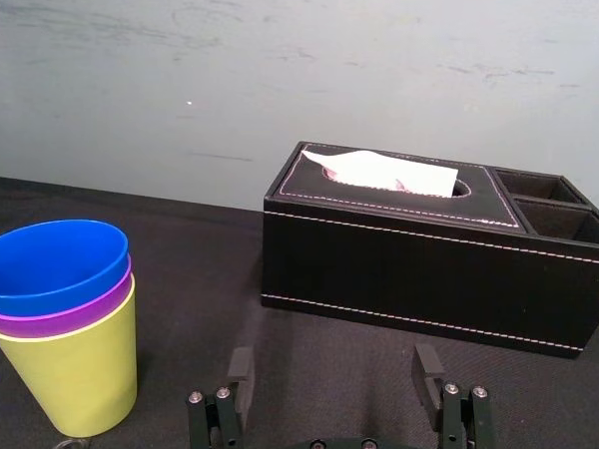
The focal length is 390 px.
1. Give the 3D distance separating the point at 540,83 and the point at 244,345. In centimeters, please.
Around 56.3cm.
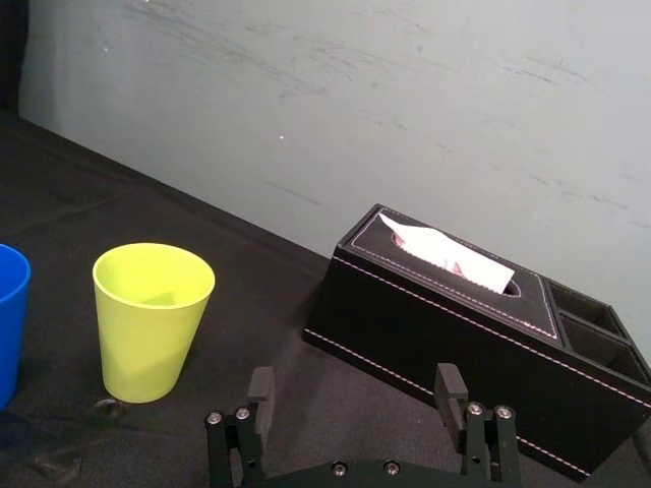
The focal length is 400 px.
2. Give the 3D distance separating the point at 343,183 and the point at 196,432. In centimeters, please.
Around 53.1cm.
